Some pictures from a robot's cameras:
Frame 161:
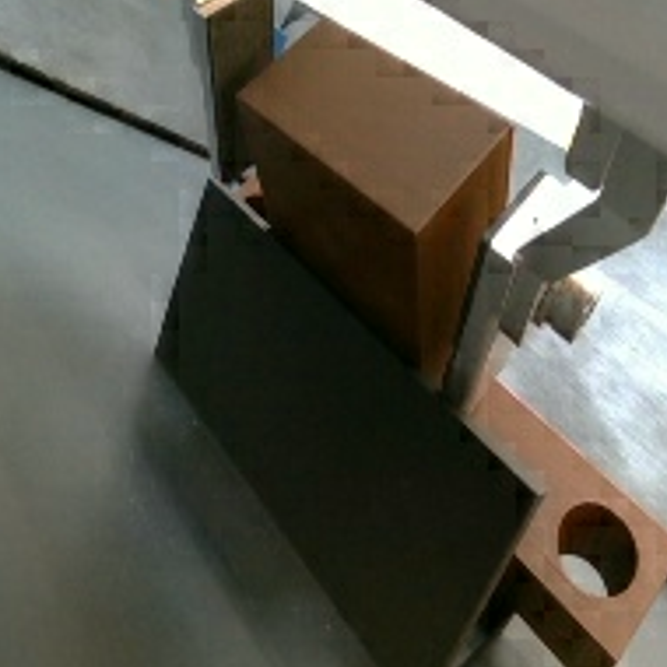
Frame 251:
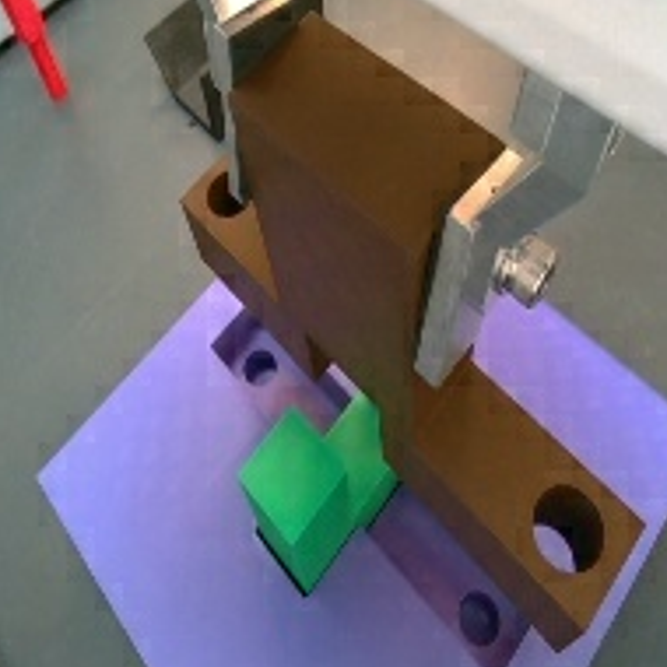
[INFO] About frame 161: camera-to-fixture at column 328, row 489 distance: 14.1cm
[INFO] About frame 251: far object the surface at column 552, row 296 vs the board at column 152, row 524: The surface at column 552, row 296
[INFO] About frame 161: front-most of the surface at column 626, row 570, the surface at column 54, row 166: The surface at column 626, row 570
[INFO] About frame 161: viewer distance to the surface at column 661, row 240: 40.4cm
